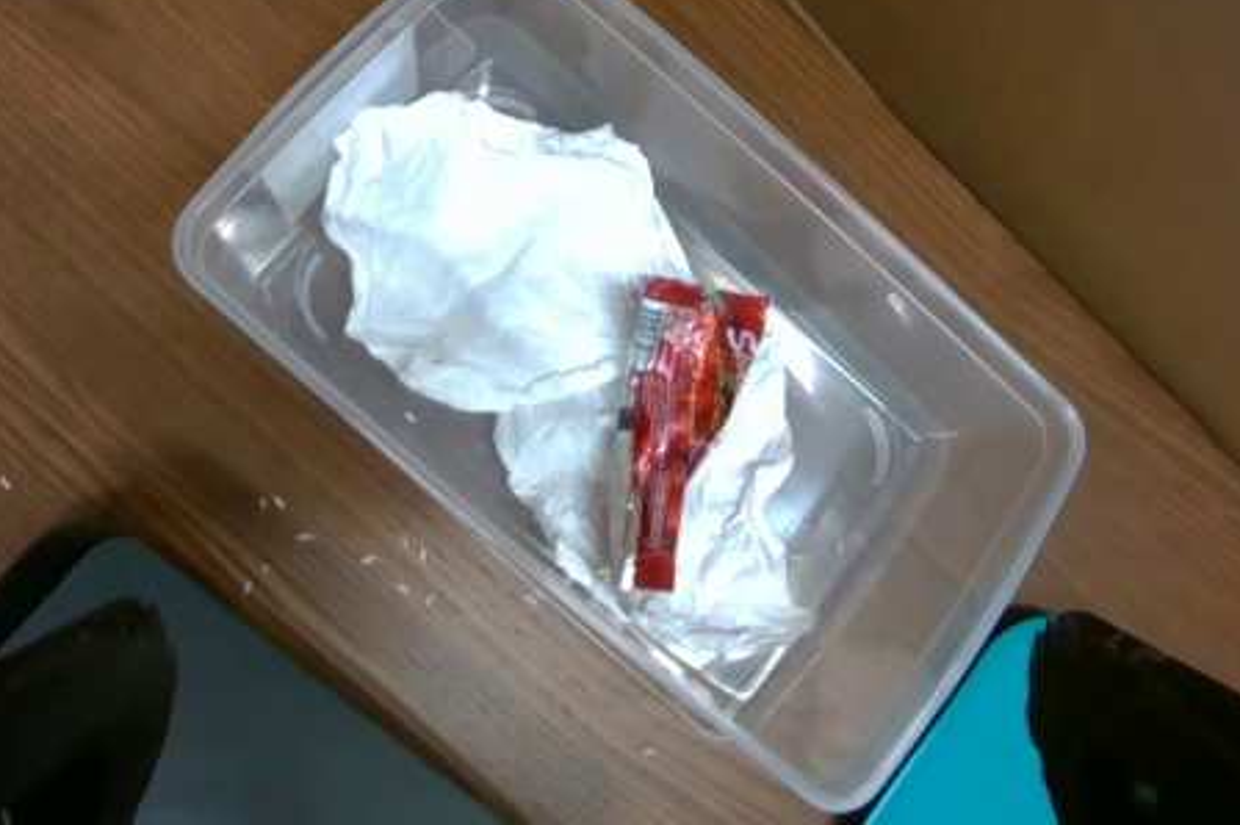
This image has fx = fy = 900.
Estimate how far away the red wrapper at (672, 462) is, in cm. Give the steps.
True span ≈ 13.1 cm
Endpoints: (649, 587), (706, 291)
Span in the image = √((706 − 649)² + (587 − 291)²) = 301 px
Depth = focal length × true span ÷ span in the image = 900 × 13.1 ÷ 301 = 39.2 cm
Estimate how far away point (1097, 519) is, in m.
0.475
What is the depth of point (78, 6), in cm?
39.9
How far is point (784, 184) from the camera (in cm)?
36.4
